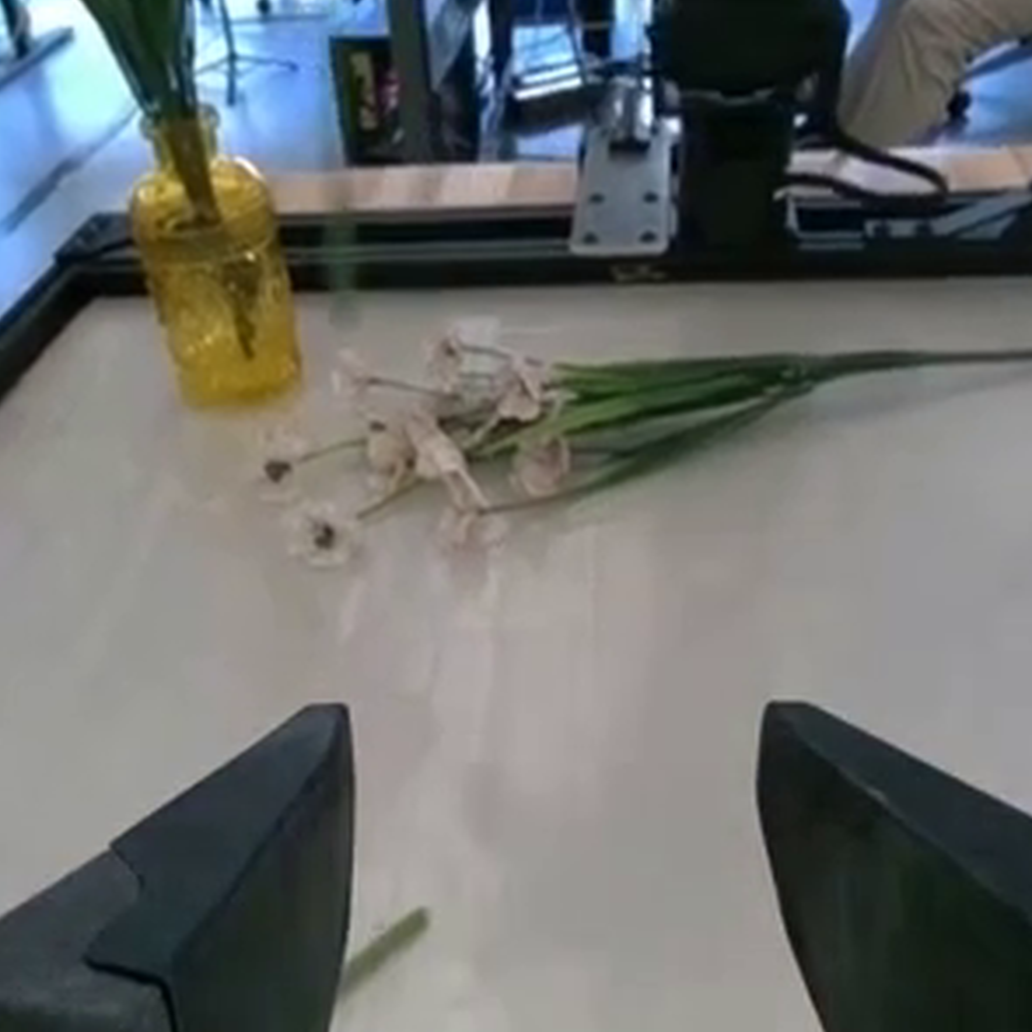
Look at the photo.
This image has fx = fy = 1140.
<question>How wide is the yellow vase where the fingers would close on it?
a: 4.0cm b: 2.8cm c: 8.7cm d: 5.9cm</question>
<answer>d</answer>
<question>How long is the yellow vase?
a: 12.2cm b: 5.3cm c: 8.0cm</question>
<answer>a</answer>
